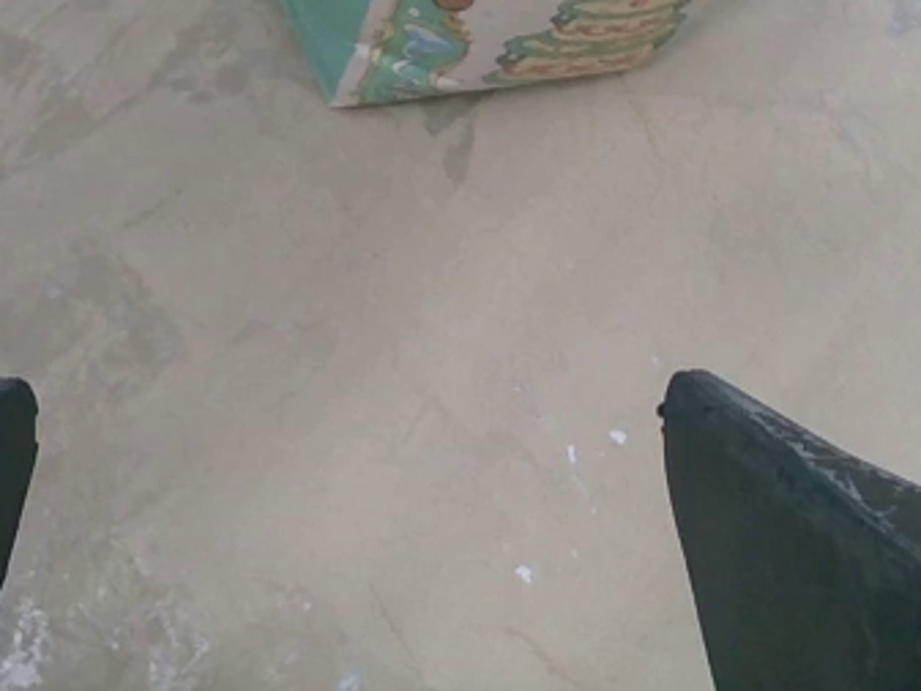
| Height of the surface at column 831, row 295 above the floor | 0.0 centimetres. |
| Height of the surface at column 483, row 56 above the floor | 6.0 centimetres. |
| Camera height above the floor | 46.8 centimetres. |
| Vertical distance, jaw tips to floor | 32.3 centimetres. |
